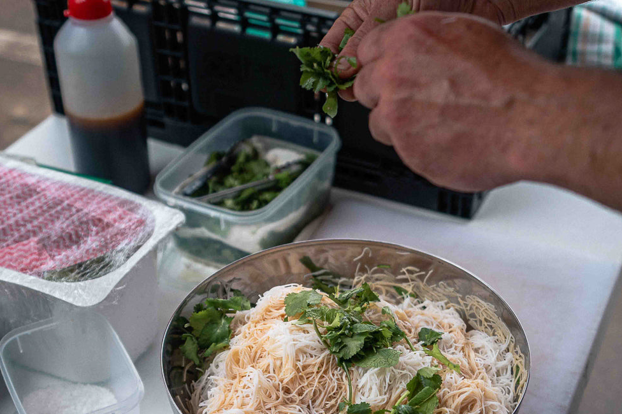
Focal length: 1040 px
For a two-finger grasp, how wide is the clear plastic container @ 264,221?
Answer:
14.3 cm
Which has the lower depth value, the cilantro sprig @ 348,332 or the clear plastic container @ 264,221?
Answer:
the cilantro sprig
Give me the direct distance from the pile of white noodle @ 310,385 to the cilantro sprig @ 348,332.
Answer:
5.2 cm
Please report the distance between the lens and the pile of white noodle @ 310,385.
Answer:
83.8 cm
